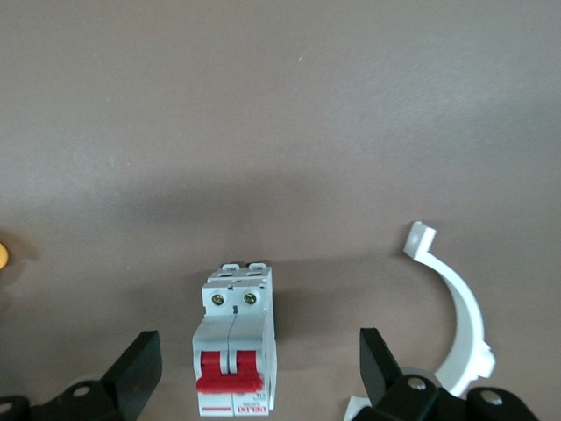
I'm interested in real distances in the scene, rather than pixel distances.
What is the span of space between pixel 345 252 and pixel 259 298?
68 mm

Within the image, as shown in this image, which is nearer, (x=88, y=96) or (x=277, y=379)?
(x=88, y=96)

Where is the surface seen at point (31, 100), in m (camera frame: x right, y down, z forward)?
(-0.160, -0.071, 0.214)

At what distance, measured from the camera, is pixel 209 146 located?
0.214 meters

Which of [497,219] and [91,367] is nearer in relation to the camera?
[497,219]

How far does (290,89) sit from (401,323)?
0.168 meters

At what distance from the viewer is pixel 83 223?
8.88 inches

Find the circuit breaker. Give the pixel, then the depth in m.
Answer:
[232, 351], 0.162 m

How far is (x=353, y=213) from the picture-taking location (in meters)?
0.216

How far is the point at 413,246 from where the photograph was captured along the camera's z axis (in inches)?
8.12

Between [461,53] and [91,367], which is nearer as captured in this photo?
[461,53]

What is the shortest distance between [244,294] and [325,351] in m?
0.087

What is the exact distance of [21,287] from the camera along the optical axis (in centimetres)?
23.5

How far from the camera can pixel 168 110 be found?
8.32 inches

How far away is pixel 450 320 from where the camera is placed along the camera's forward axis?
0.224 metres

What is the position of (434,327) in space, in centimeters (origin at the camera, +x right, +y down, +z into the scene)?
(10.1, 7.7, 22.5)

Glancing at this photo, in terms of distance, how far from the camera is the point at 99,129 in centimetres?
21.5

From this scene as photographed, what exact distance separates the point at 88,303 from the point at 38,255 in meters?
0.047
